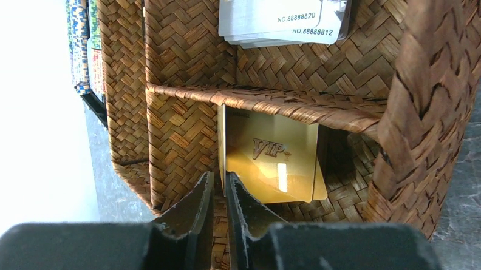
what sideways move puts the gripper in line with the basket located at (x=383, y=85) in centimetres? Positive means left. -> -8.4
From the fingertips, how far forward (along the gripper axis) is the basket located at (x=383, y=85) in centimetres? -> 2.7
